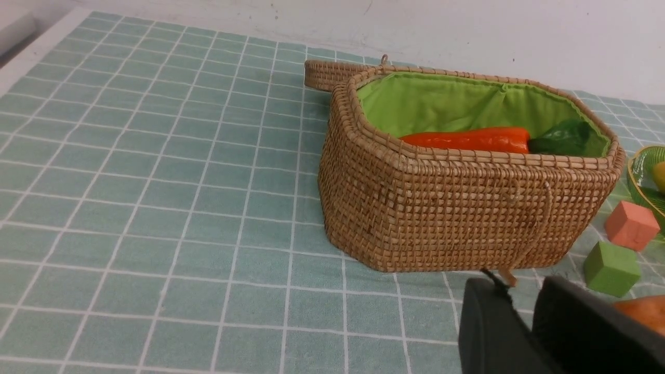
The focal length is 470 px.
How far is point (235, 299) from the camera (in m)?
0.377
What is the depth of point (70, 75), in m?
0.596
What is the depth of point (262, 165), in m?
0.522
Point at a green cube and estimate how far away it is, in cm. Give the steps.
Location: (613, 273)
Edge pixels: (605, 293), (619, 246)
Apparent span = √((619 - 605)² + (293 - 246)²) = 49 px
Actual span ≈ 4.7 cm
Distance from the camera = focal length · actual span / apparent span = 470 · 4.7 / 49 = 45.1 cm
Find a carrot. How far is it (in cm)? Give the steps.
Location: (495, 139)
Edge pixels: (414, 134), (528, 140)
Apparent span = √((528 - 414)² + (140 - 134)²) = 114 px
Actual span ≈ 11.3 cm
Distance from the camera = focal length · actual span / apparent span = 470 · 11.3 / 114 = 46.6 cm
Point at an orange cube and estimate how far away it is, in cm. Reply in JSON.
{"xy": [631, 224], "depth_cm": 49.2}
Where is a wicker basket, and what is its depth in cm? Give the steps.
Location: (433, 209)
Edge pixels: (321, 157), (613, 186)
Apparent span = √((613 - 321)² + (186 - 157)²) = 293 px
Actual span ≈ 25.9 cm
Distance from the camera = focal length · actual span / apparent span = 470 · 25.9 / 293 = 41.5 cm
